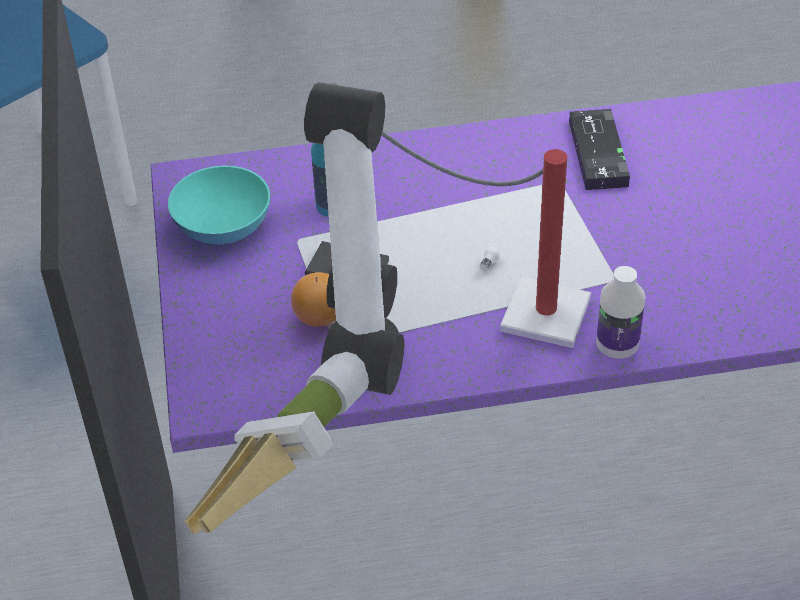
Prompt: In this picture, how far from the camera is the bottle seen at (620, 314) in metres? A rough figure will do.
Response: 1.9 m.

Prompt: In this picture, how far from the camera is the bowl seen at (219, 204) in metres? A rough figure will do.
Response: 2.2 m.

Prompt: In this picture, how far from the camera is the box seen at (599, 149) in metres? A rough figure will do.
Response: 2.2 m.

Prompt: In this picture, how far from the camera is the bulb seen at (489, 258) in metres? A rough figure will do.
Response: 2.1 m.

